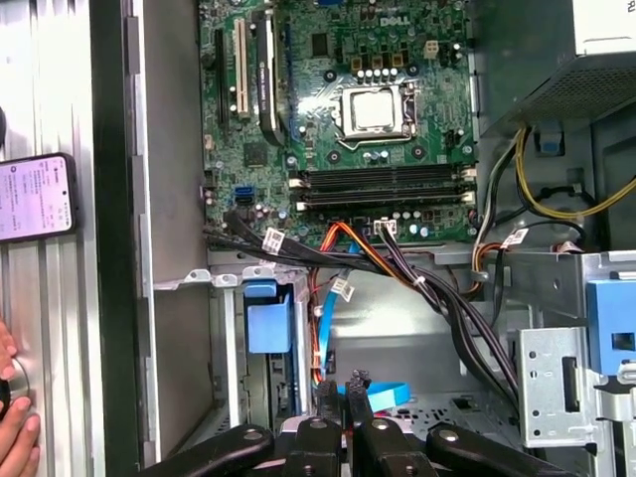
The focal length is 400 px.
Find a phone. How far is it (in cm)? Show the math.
Pixel: (35, 196)
Opposite edges: (36, 156), (40, 237)
Size in pixels = sqrt((40 - 36)^2 + (237 - 156)^2) = 81 px
Actual size ≈ 7.8 cm
Depth = focal length * actual size / size in pixels = 400 * 7.8 / 81 = 38.5 cm
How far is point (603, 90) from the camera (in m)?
0.260
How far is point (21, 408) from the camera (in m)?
0.375
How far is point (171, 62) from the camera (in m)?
0.301
